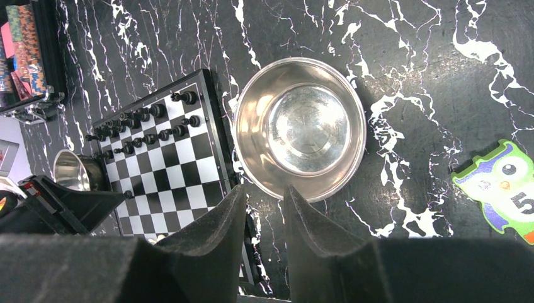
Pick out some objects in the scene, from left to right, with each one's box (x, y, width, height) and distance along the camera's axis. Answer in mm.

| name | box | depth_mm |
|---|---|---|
| black and white chessboard | [93, 70, 143, 170] | 394 |
| black chess piece | [93, 150, 20, 10] | 463 |
| black chess piece | [99, 127, 19, 11] | 438 |
| black chess piece | [113, 141, 21, 14] | 430 |
| black chess piece | [123, 118, 17, 11] | 410 |
| black chess piece | [134, 108, 17, 14] | 395 |
| black chess piece | [138, 104, 28, 14] | 377 |
| black chess piece | [142, 134, 15, 11] | 394 |
| black chess piece | [157, 129, 16, 12] | 378 |
| black chess piece | [171, 91, 27, 14] | 346 |
| black chess piece | [172, 125, 15, 12] | 364 |
| black chess piece | [181, 116, 20, 11] | 346 |
| silver metal bowl | [233, 57, 133, 145] | 298 |
| green and purple owl eraser | [452, 140, 82, 105] | 202 |

